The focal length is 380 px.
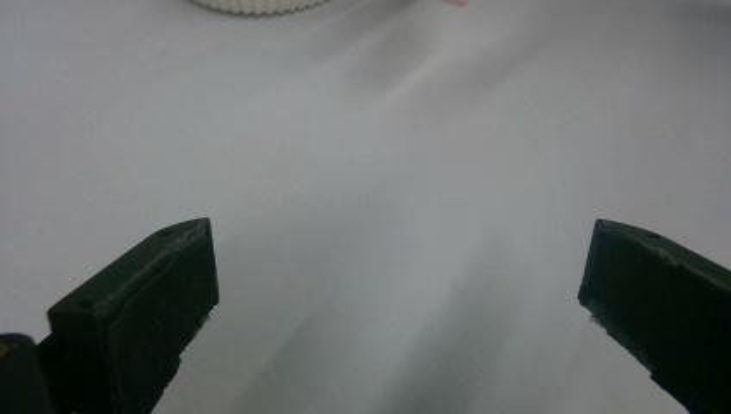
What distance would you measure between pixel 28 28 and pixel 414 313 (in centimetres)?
27.2

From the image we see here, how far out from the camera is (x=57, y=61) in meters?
0.204

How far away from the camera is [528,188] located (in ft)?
0.570

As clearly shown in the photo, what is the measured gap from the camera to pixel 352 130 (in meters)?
0.188

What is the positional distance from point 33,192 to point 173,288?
0.132m

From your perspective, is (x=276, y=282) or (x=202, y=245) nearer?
(x=202, y=245)

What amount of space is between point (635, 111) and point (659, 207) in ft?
0.232

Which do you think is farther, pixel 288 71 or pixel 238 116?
pixel 288 71

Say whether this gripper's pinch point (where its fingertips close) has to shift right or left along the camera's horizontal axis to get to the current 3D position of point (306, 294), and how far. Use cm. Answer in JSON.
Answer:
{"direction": "left", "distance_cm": 3.1}

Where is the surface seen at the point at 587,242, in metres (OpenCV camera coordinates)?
(0.094, 0.015, 0.159)

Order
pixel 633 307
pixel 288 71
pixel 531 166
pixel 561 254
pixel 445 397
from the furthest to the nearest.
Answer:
pixel 288 71 > pixel 531 166 > pixel 561 254 > pixel 445 397 > pixel 633 307

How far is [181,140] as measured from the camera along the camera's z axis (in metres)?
0.176

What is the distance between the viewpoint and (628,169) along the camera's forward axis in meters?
0.185

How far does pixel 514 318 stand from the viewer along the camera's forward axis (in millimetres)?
137

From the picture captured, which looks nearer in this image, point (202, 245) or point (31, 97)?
point (202, 245)

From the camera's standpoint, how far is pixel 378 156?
17.8 cm

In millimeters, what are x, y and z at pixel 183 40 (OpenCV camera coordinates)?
(-109, -100, 222)

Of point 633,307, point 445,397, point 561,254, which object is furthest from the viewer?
point 561,254

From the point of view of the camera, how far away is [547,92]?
21.8 cm

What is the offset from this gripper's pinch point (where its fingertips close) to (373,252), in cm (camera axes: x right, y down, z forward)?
(-0.7, 1.0, 3.5)

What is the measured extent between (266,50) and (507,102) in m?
0.143

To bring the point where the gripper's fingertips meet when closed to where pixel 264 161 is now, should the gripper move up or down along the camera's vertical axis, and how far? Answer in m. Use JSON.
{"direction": "up", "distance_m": 0.029}

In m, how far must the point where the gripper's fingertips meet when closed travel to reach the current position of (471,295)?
0.048

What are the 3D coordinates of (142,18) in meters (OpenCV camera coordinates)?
(-0.141, -0.119, 0.233)

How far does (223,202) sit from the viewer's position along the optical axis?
157 millimetres

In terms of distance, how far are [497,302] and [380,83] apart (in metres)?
0.134

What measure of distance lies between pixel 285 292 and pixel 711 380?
0.115 metres
